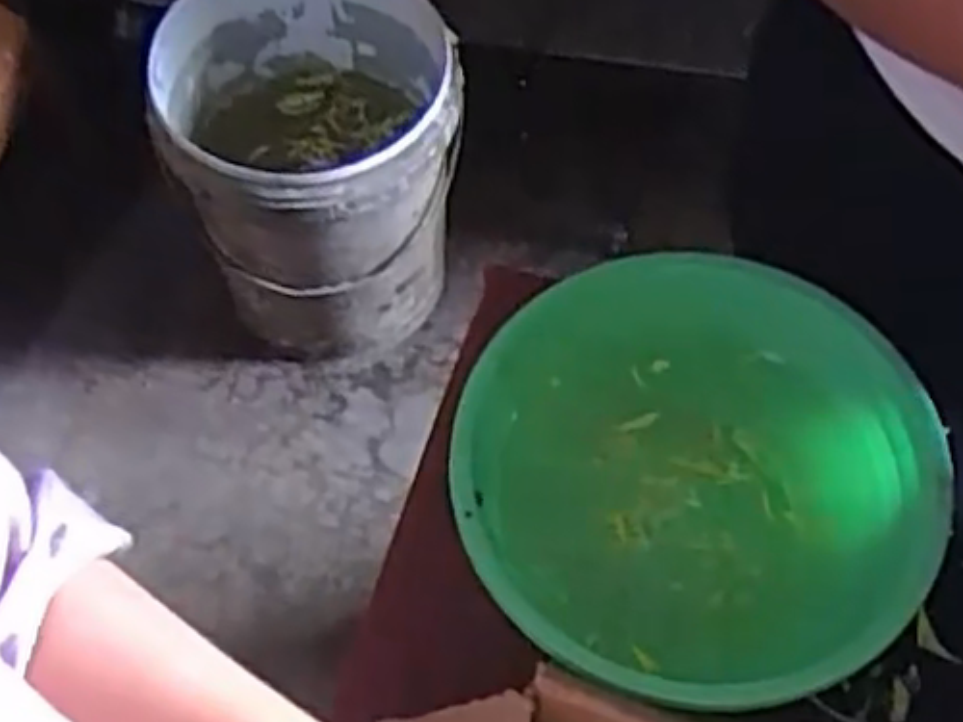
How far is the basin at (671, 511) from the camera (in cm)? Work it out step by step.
Edge pixels: (448, 483), (953, 483)
Actual size ≈ 25.5 cm
Apparent size = 953 − 448 = 505 px
Focal length ≈ 1240 px
Depth = focal length × actual size ÷ apparent size = 1240 × 25.5 ÷ 505 = 62.6 cm
